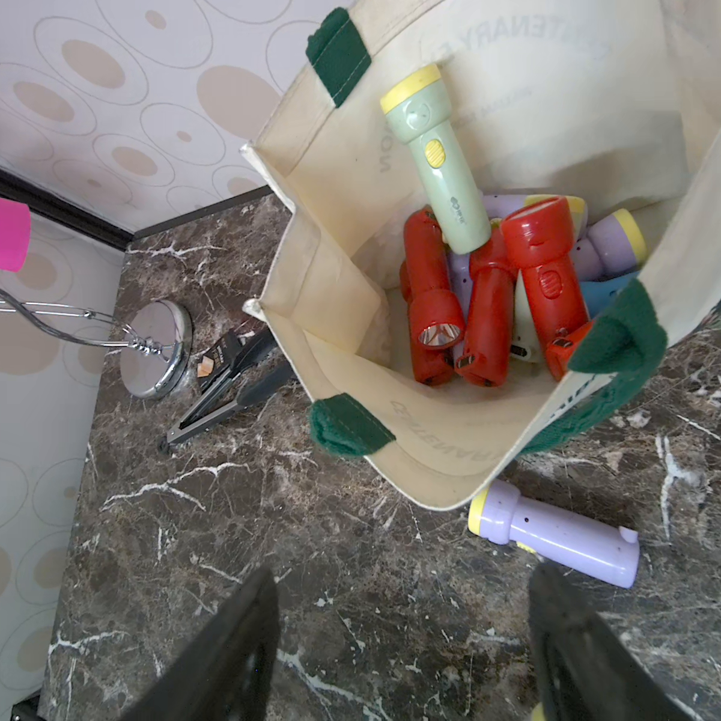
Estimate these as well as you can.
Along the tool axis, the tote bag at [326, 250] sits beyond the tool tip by 20.0 cm.
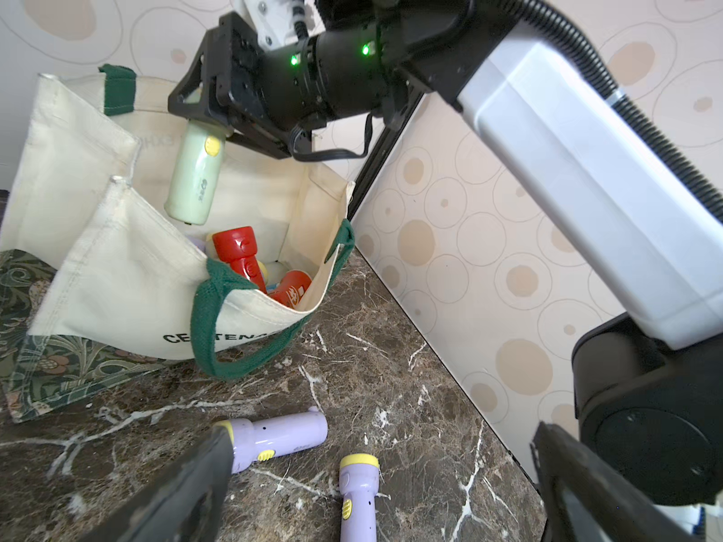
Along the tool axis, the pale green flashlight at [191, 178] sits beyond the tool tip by 18.4 cm.
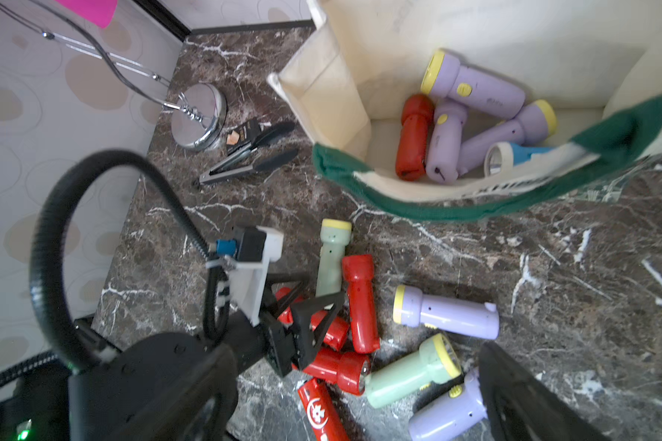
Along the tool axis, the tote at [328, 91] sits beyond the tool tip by 19.4 cm.
